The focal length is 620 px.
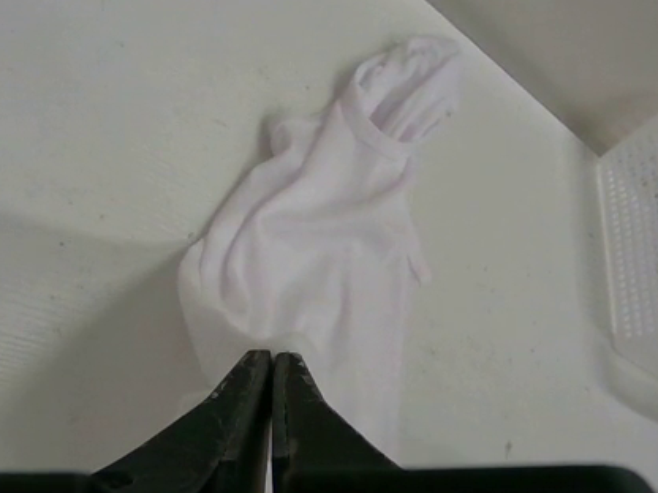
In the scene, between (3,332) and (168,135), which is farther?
(168,135)

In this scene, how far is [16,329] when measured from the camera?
0.283 meters

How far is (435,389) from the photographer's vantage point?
0.478 meters

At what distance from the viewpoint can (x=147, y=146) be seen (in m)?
0.365

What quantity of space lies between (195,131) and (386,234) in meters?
0.175

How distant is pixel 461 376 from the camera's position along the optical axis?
19.89 inches

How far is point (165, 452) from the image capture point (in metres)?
0.083

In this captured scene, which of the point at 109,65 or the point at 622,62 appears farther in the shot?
the point at 622,62

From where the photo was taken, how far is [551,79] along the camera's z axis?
2.537 ft

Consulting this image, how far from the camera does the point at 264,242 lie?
1.327ft

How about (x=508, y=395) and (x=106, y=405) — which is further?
(x=508, y=395)

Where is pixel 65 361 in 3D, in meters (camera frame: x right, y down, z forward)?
(-0.131, 0.057, 0.294)

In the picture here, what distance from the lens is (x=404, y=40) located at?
59.7 cm

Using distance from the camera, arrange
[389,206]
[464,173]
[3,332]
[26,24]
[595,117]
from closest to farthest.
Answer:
[3,332] < [26,24] < [389,206] < [464,173] < [595,117]

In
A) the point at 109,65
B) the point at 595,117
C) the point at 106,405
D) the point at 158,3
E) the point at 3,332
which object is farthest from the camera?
the point at 595,117

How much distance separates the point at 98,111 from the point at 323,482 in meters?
0.354

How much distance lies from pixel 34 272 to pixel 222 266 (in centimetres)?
11.2

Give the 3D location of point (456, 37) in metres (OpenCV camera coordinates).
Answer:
(0.131, -0.216, 0.668)

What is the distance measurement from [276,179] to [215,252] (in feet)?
0.265

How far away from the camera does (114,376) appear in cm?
30.8

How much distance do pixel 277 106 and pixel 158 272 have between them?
16.8 cm

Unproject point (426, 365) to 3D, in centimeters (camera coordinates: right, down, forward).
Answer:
(7.5, 9.3, 47.9)

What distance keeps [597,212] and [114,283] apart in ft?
2.125
